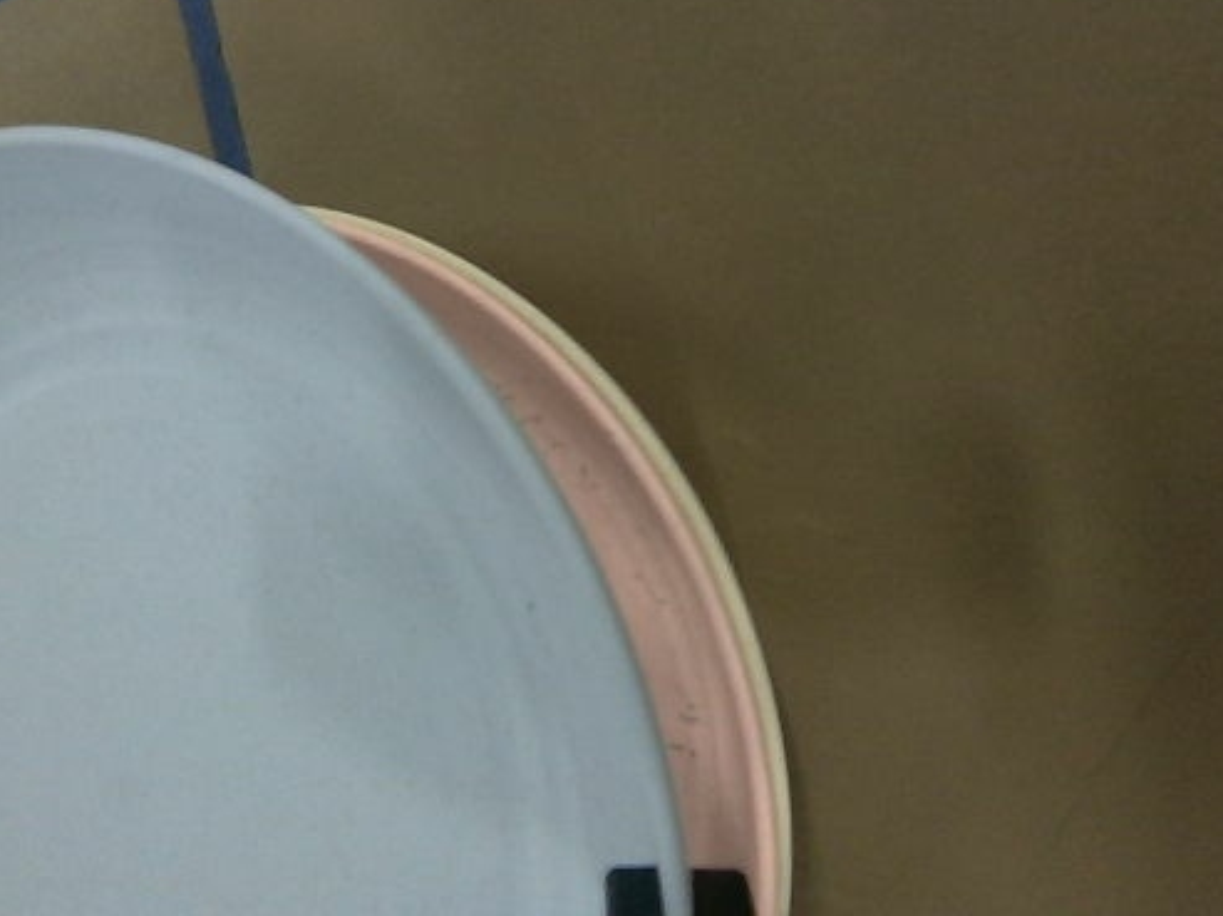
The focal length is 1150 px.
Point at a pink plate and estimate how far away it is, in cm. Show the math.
Position in the image: (621, 482)
Edges: (449, 254), (790, 851)
Size in the image = √((790 − 449)² + (851 − 254)²) = 688 px
Physical size ≈ 12.3 cm
Depth = focal length × physical size / size in the image = 1150 × 12.3 / 688 = 20.6 cm
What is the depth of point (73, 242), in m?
0.189
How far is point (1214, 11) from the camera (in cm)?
19.0
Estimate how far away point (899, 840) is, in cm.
21.5
